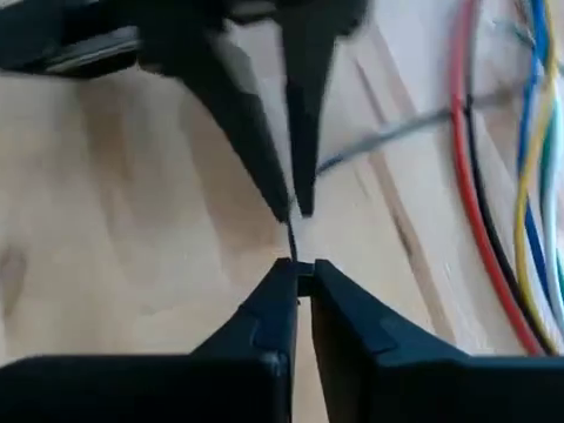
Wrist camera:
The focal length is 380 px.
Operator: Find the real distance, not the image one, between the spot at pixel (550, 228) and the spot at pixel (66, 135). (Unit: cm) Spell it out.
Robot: twenty-four centimetres
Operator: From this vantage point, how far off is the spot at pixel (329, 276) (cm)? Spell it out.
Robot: nine centimetres
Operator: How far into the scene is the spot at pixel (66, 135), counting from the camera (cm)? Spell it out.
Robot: seventeen centimetres
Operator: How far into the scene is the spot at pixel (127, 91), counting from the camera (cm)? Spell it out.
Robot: eighteen centimetres
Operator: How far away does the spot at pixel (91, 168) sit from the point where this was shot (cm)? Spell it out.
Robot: seventeen centimetres
